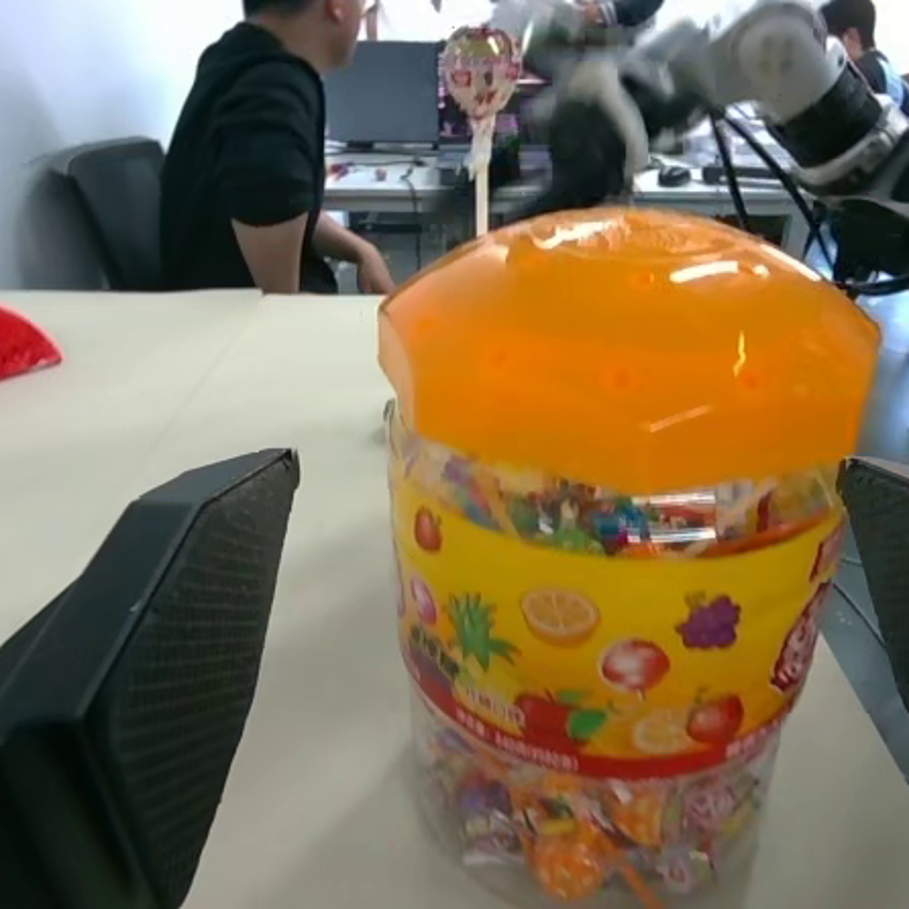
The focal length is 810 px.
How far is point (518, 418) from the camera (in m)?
0.18
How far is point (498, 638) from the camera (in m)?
0.20
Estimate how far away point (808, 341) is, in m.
0.18
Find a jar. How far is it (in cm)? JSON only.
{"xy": [630, 388], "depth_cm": 17.0}
